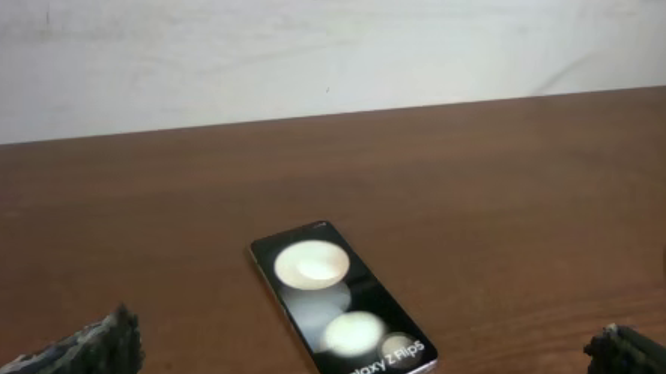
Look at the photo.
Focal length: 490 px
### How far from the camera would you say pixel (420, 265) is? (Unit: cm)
37.3 cm.

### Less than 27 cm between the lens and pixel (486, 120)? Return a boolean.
False

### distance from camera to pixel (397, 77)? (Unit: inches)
24.6 in.

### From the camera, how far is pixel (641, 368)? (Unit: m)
0.079 m.

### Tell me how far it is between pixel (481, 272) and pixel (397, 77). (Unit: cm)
33.5 cm.

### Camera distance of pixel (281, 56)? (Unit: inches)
23.0 in.

